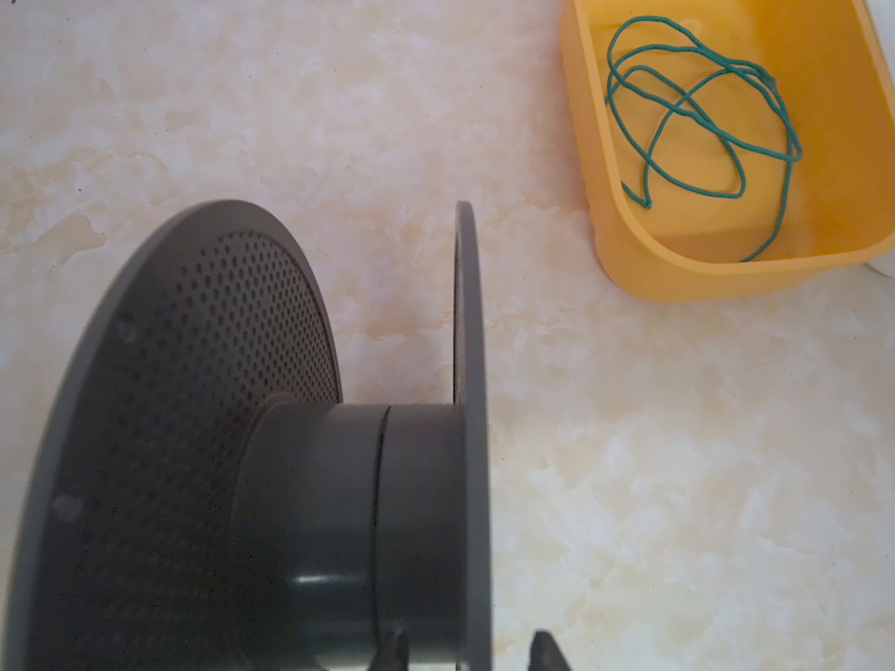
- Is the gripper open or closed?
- It looks open.
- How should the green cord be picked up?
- Pinch one strand and lift slowly.
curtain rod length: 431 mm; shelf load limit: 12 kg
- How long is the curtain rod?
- The curtain rod is 431 mm long.
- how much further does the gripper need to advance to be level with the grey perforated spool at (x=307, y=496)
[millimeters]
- 26 mm
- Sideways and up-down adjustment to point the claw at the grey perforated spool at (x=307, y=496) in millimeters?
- 36 mm left / 19 mm up
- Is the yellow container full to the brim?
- No, it is mostly empty.
